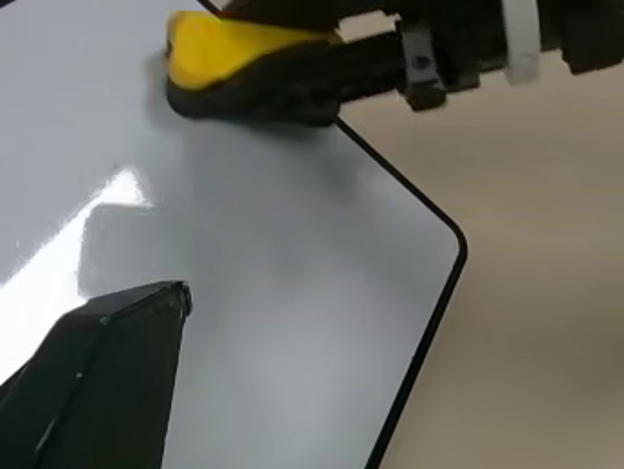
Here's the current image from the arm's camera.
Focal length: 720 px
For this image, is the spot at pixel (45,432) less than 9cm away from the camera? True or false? True
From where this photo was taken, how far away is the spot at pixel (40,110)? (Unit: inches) 9.2in
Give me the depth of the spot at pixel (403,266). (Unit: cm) 28.6cm
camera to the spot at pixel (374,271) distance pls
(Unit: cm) 27.7cm
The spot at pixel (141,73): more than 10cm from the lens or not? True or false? True
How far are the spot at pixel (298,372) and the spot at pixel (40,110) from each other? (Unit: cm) 11.8cm
